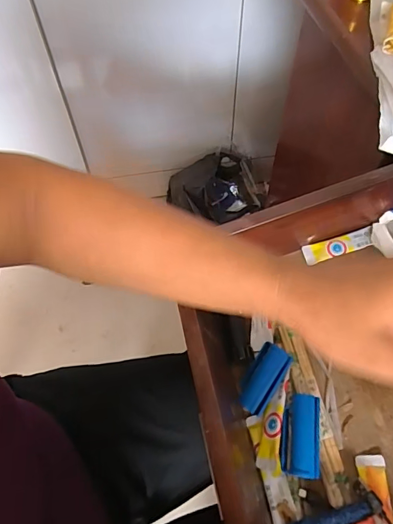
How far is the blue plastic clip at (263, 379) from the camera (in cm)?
39.6
